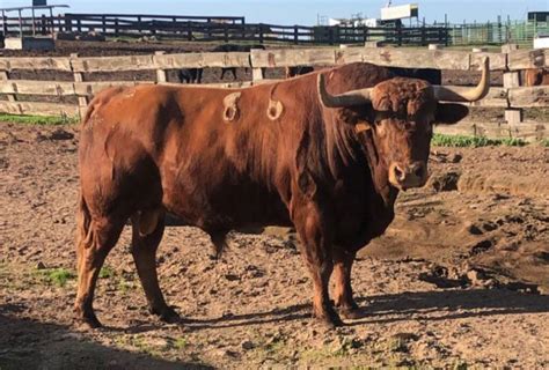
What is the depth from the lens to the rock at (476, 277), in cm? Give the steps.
Edges: (466, 276), (485, 276)
Actual size parallel to the image plane ≈ 14.9 cm
Apparent size = 485 - 466 = 19 px
Focal length ≈ 930 px
Distance from the camera = focal length * actual size / apparent size = 930 * 14.9 / 19 = 729.3 cm
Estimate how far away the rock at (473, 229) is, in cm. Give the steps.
Edges: (465, 223), (482, 234)
Actual size parallel to the image plane ≈ 19.5 cm
Apparent size = sqrt((482 - 465)^2 + (234 - 223)^2) = 20 px
Distance from the camera = focal length * actual size / apparent size = 930 * 19.5 / 20 = 906.8 cm
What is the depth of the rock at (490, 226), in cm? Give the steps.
Edges: (480, 227), (498, 225)
Actual size parallel to the image plane ≈ 18.2 cm
Apparent size = sqrt((498 - 480)^2 + (227 - 225)^2) = 18 px
Distance from the camera = focal length * actual size / apparent size = 930 * 18.2 / 18 = 940.3 cm
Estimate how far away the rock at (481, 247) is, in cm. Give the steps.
Edges: (469, 252), (492, 243)
Actual size parallel to the image plane ≈ 23.1 cm
Apparent size = sqrt((492 - 469)^2 + (252 - 243)^2) = 25 px
Distance from the camera = focal length * actual size / apparent size = 930 * 23.1 / 25 = 859.3 cm
